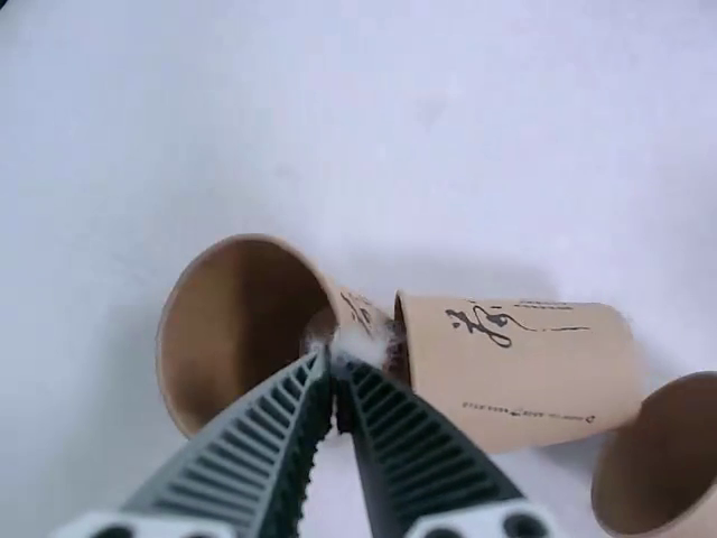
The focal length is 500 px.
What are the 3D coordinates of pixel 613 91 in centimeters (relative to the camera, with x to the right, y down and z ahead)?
(13.2, -9.3, 26.4)

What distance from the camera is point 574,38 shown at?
27.3cm

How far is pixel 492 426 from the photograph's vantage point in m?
0.167

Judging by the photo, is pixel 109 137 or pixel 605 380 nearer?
pixel 605 380

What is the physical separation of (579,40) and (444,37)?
0.236ft

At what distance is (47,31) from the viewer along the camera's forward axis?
317 mm

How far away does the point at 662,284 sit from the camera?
24.1 cm

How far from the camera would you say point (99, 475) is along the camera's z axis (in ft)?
0.833

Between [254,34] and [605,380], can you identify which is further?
[254,34]

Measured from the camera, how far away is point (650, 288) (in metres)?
0.241

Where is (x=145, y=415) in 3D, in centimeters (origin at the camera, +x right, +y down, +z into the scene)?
(-10.8, 7.3, 25.8)

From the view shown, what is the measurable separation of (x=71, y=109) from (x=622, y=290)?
321 millimetres

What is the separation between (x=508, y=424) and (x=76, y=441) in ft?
0.709

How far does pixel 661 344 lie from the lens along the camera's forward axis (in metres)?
0.235

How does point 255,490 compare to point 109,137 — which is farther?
point 109,137

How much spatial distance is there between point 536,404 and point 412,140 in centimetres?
15.5

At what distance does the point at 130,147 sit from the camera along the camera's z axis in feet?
0.958

